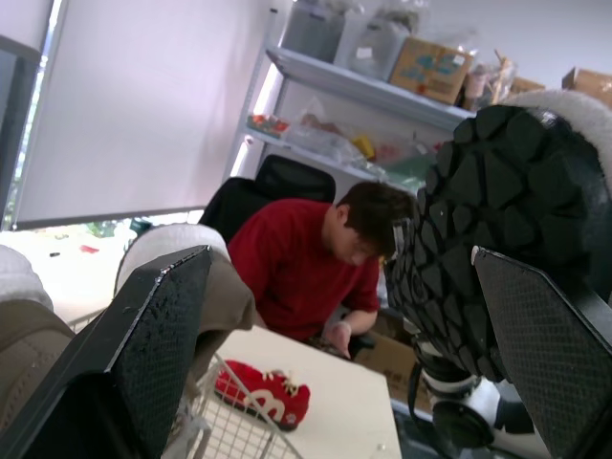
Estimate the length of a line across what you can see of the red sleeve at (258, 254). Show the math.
True size: about 14.5 cm
Opposite edges: (235, 235), (275, 269)
Apparent size = sqrt((275 - 235)^2 + (269 - 235)^2) = 52 px
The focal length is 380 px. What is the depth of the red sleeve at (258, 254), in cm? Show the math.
Distance = focal length * true size / apparent size = 380 * 14.5 / 52 = 106.0 cm
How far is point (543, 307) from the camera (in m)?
0.07
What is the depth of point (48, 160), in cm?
96.2
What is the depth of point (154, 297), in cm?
6.8
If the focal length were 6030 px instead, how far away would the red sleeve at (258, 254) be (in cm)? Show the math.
Distance = focal length * true size / apparent size = 6030 * 14.5 / 52 = 1681.4 cm
